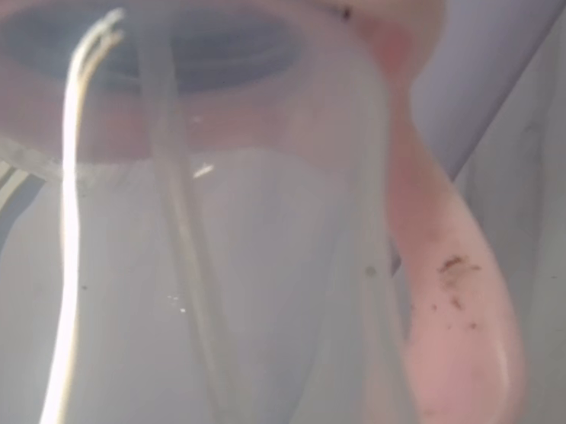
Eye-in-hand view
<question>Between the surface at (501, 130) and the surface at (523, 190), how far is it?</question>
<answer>8.9 centimeters.</answer>
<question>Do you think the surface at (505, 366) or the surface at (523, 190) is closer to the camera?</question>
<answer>The surface at (505, 366).</answer>
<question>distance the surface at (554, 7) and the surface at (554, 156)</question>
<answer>21.4 centimeters.</answer>
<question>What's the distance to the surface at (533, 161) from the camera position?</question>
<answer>51.6 centimeters.</answer>
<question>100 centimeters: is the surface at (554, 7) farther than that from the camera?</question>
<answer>No.</answer>
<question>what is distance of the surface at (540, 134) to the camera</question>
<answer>52.6 centimeters.</answer>
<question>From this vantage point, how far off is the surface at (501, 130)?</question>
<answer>57.1 centimeters.</answer>
